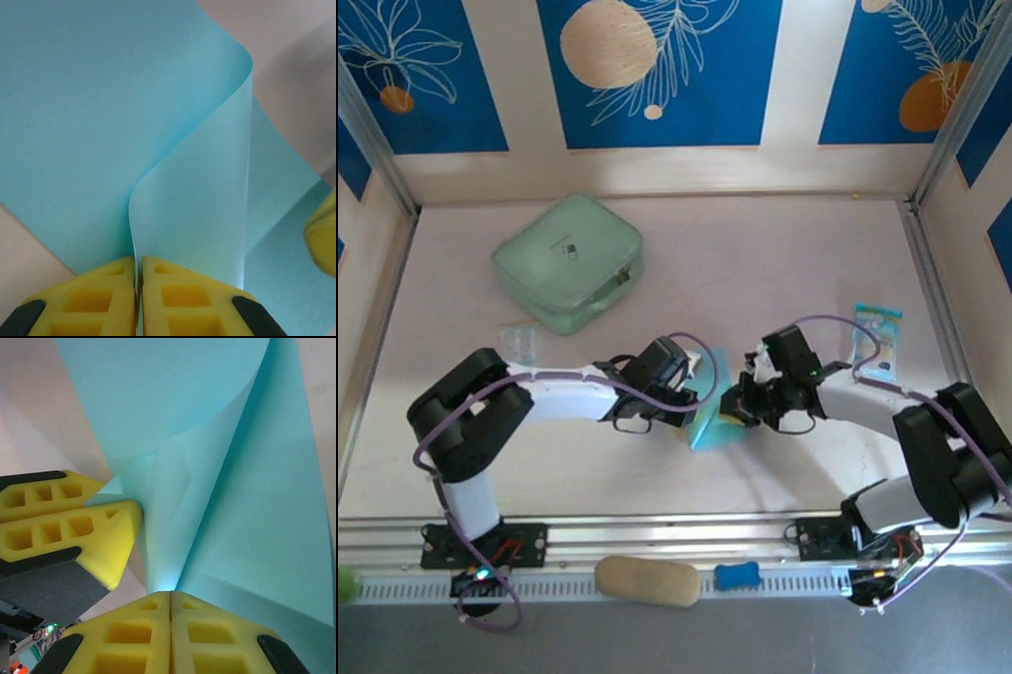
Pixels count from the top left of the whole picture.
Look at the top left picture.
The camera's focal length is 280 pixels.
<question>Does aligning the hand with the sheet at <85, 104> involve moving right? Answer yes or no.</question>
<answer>no</answer>
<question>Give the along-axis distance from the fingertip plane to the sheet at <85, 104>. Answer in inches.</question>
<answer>0.8</answer>
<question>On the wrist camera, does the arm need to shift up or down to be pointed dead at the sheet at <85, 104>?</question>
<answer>up</answer>
